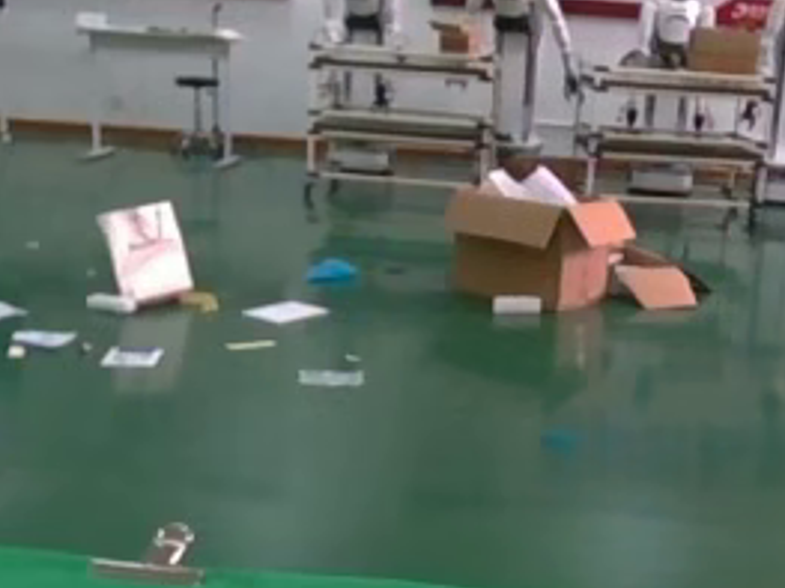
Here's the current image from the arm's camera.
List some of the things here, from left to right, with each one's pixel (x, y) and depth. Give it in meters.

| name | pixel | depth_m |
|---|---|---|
| white standing desk | [102, 37] | 7.566 |
| brown cardboard box | [502, 246] | 4.504 |
| brown cardboard box | [732, 52] | 6.764 |

